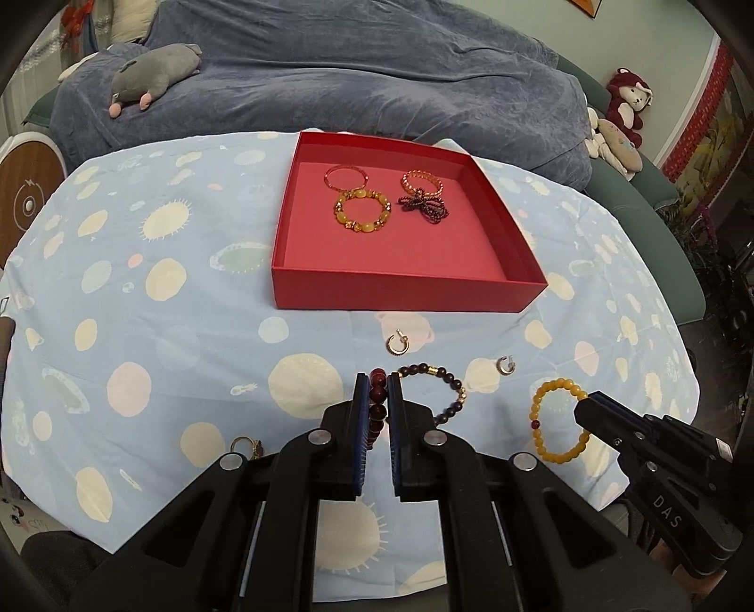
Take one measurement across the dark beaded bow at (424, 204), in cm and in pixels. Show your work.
Physical span ≈ 5.6 cm
Opposite edges: (405, 196), (448, 215)
Span in the image = √((448 − 405)² + (215 − 196)²) = 47 px
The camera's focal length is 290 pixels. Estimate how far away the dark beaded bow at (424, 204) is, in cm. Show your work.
Depth = focal length × physical span ÷ span in the image = 290 × 5.6 ÷ 47 = 34.6 cm
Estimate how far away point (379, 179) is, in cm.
35.7
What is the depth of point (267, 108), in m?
0.665
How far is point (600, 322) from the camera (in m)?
0.307
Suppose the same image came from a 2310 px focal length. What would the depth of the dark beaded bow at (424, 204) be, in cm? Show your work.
Depth = focal length × physical span ÷ span in the image = 2310 × 5.6 ÷ 47 = 275.2 cm
